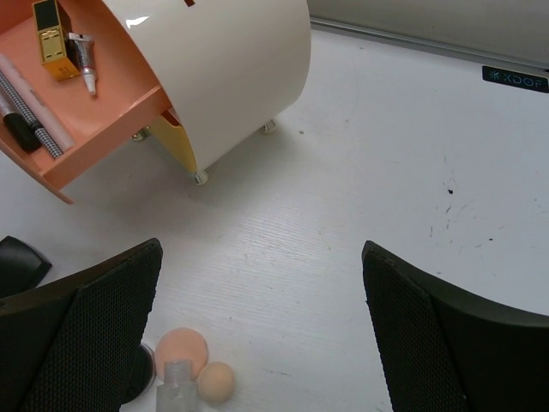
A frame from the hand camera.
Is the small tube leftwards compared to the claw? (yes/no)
Yes
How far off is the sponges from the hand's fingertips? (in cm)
28.0
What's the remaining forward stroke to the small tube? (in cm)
21.7
